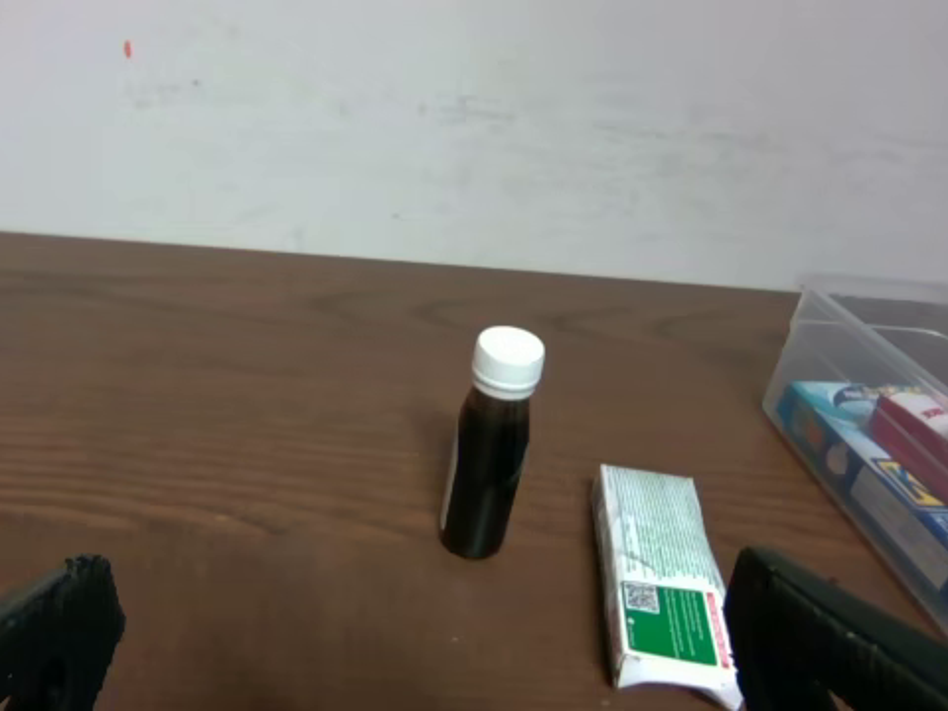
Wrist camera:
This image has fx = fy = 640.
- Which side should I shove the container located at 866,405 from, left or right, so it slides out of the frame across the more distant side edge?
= right
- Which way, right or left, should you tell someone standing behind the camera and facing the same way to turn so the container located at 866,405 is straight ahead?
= right
